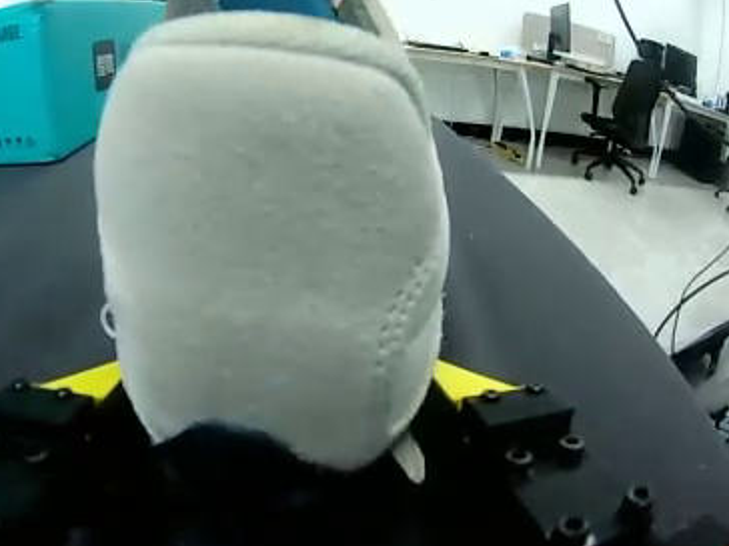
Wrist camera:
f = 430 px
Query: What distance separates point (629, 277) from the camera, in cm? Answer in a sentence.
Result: The depth of point (629, 277) is 169.4 cm.
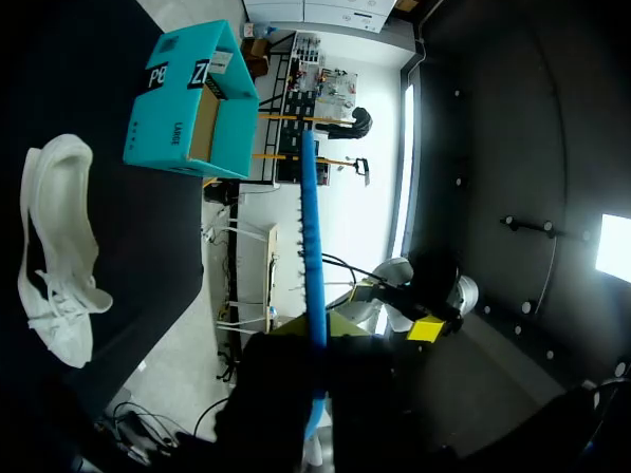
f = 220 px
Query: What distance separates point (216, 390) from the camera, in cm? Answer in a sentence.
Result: The depth of point (216, 390) is 240.0 cm.
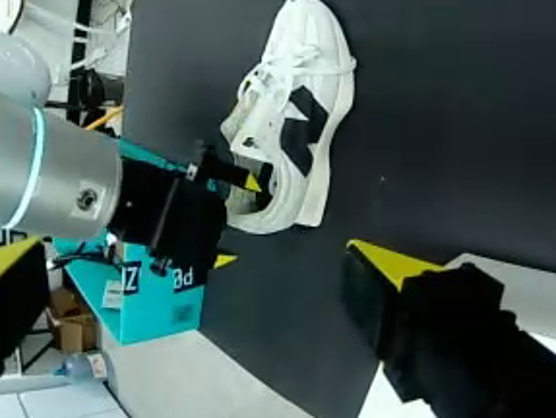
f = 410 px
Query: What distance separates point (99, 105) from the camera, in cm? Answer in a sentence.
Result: The depth of point (99, 105) is 239.2 cm.
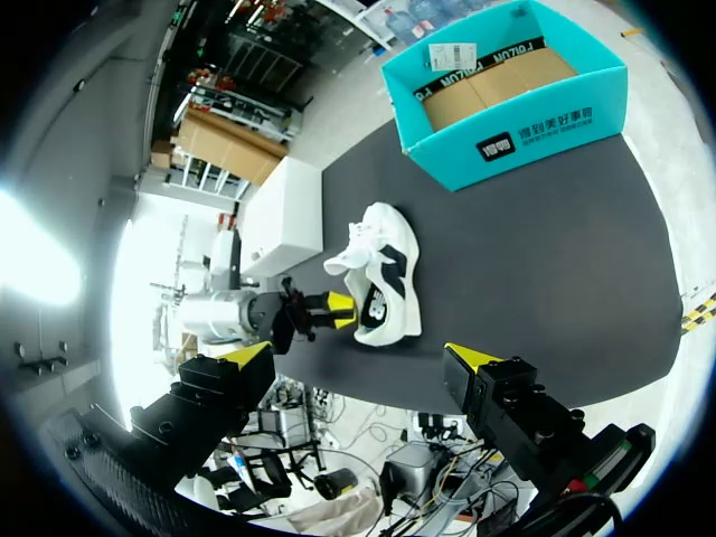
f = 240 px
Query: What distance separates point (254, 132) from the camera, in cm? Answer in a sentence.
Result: The depth of point (254, 132) is 292.5 cm.
